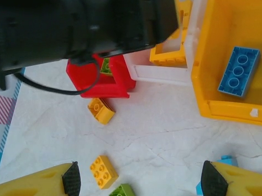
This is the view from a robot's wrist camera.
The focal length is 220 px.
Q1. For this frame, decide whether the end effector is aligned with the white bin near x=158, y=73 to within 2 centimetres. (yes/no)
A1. No.

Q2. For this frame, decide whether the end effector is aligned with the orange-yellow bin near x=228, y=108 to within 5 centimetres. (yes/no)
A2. No.

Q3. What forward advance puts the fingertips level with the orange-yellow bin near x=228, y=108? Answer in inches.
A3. 6.0 inches.

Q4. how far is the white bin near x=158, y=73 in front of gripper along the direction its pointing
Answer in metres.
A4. 0.239 metres.

